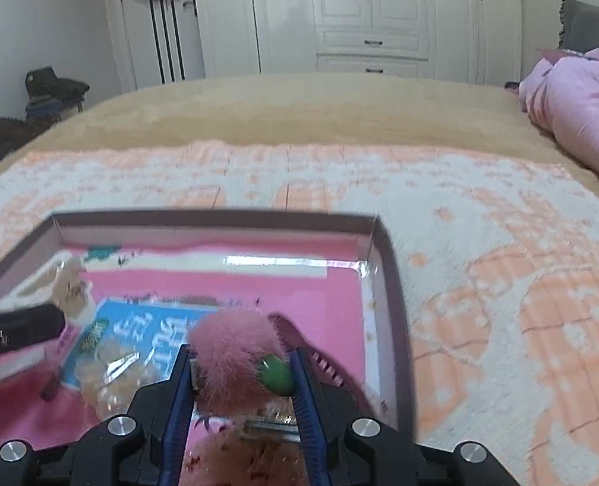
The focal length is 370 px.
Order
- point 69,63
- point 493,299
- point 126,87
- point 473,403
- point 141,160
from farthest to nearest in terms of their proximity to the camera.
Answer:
1. point 126,87
2. point 69,63
3. point 141,160
4. point 493,299
5. point 473,403

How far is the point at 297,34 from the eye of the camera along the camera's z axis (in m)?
2.25

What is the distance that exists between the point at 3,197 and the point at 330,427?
603 mm

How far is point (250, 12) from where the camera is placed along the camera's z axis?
7.111 ft

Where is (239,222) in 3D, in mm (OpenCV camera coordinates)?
(-48, -16, 291)

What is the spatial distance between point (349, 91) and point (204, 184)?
76.3 cm

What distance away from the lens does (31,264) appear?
0.871 ft

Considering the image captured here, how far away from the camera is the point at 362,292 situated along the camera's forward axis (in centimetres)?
25.9

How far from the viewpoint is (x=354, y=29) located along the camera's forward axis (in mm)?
2205

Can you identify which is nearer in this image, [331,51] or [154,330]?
[154,330]

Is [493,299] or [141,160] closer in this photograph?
[493,299]

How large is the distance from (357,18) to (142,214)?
2478mm

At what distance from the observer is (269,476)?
127 millimetres

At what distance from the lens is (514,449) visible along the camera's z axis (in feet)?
0.48

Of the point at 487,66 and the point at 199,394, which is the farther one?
the point at 487,66

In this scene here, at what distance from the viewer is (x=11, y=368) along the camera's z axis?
0.16 metres

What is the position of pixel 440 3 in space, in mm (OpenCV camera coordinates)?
(1061, -1684, 2029)

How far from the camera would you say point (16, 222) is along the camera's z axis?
1.192ft

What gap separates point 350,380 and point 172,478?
0.398 ft

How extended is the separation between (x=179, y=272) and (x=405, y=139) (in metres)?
0.47

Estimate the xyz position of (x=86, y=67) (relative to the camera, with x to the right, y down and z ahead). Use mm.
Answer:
(-1663, -1484, 2359)

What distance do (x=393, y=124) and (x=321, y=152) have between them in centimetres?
26.7

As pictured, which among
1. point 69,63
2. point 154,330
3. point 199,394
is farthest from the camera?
point 69,63
